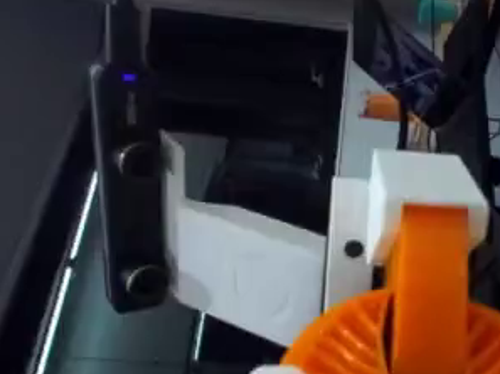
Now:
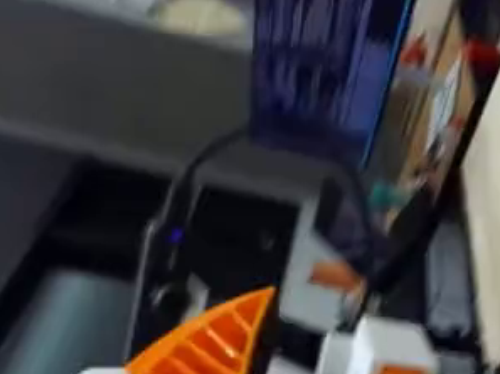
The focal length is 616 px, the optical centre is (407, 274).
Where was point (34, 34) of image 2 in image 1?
out of view
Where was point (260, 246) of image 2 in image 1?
[312, 83]
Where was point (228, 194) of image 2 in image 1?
[268, 31]
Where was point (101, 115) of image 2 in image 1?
out of view
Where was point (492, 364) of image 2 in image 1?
out of view
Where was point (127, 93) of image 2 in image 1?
out of view
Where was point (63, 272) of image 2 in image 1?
hidden
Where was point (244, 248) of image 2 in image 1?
[294, 88]
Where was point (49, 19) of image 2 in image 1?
out of view
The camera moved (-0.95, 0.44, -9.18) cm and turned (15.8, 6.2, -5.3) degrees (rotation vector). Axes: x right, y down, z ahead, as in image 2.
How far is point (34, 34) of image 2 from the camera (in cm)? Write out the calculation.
Match in image 1: out of view, so can't triangulate
Depth by eye: about 299.9 cm
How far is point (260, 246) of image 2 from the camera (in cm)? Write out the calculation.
Match in image 1: (312, 83)
Lens distortion: small
Without the rotation = (312, 83) rotated by (-15.8, -6.2, 5.3) degrees = (258, 246)
Disparity in x = 258 - 260 = -2 px, too small to triangulate
Depth by eye: about 413.8 cm
